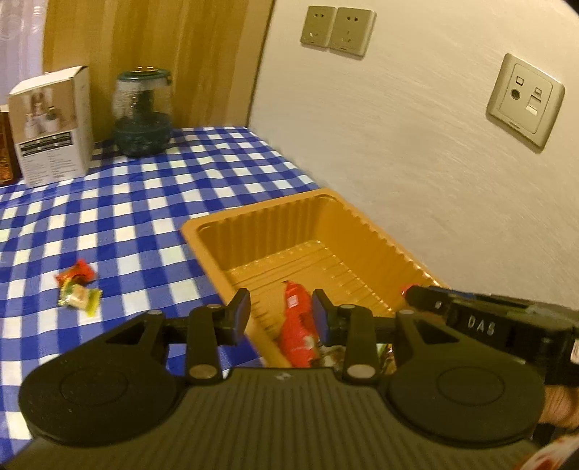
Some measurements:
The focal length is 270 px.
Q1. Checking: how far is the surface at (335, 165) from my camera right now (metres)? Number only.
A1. 0.463

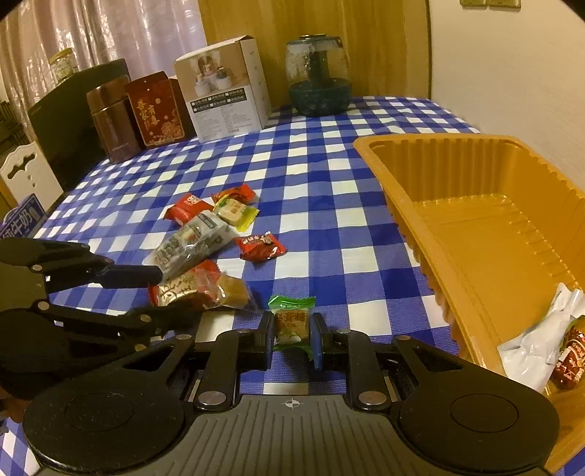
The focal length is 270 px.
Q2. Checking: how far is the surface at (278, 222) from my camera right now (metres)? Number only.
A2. 0.268

